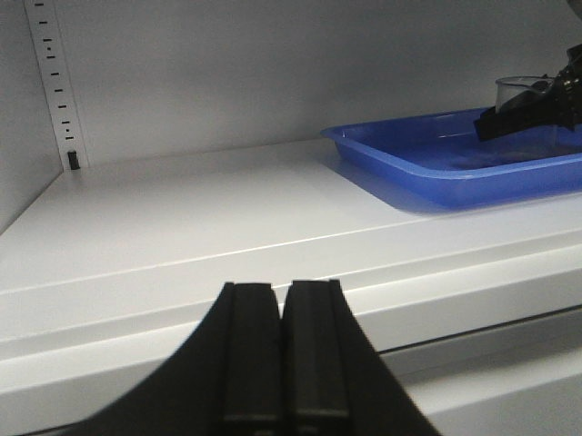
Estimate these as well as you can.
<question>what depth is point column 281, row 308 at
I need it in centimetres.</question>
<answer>Roughly 22.4 cm from the viewpoint.</answer>
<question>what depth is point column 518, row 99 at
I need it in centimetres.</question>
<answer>Roughly 41.7 cm from the viewpoint.</answer>
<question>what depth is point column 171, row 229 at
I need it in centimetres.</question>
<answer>Roughly 33.6 cm from the viewpoint.</answer>
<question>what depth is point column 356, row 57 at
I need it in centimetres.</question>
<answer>Roughly 63.0 cm from the viewpoint.</answer>
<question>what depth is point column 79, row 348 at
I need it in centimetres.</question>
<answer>Roughly 20.9 cm from the viewpoint.</answer>
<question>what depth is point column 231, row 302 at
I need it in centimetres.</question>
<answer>Roughly 10.5 cm from the viewpoint.</answer>
